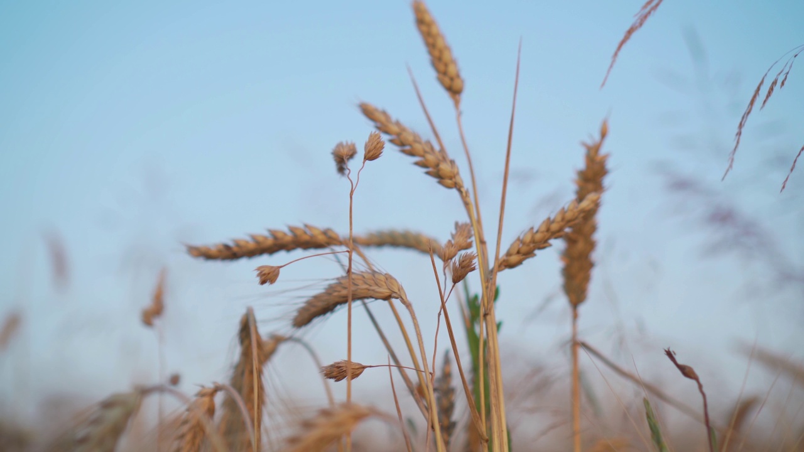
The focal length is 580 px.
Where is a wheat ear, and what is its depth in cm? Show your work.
Position in the image: (270, 243)
Edges: (190, 253), (339, 236)
Span in the image = √((339 - 190)² + (253 - 236)²) = 150 px
Real span ≈ 7.8 cm
Depth = focal length · real span / span in the image = 580 · 7.8 / 150 = 30.2 cm
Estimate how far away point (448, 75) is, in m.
0.296
